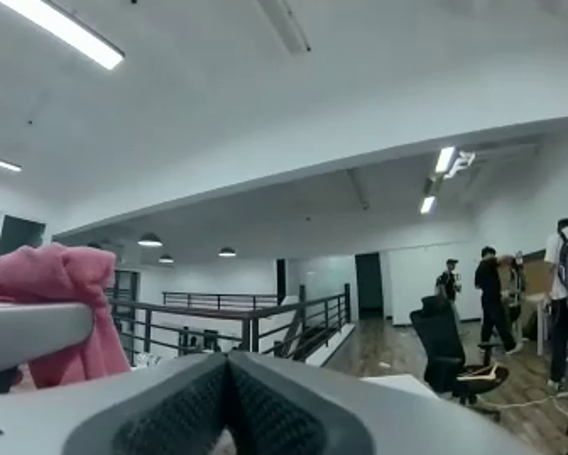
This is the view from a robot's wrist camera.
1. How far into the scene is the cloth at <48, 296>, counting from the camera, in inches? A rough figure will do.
5
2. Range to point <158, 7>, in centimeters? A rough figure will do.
161
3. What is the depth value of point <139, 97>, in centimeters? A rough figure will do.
256
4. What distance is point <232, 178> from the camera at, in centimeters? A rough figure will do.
226
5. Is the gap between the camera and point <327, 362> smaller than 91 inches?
No.
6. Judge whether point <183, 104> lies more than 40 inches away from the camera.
Yes.
